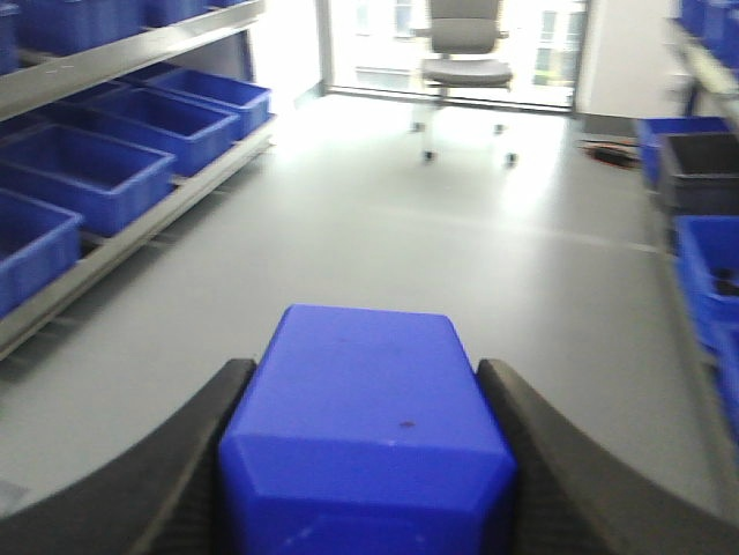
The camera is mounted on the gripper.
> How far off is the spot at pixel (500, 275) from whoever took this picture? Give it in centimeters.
200.8 centimeters
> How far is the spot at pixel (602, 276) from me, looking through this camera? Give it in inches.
78.5 inches
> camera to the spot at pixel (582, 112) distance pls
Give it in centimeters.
339.1 centimeters
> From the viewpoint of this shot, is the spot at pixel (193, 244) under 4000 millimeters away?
yes
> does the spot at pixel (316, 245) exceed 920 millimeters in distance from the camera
yes
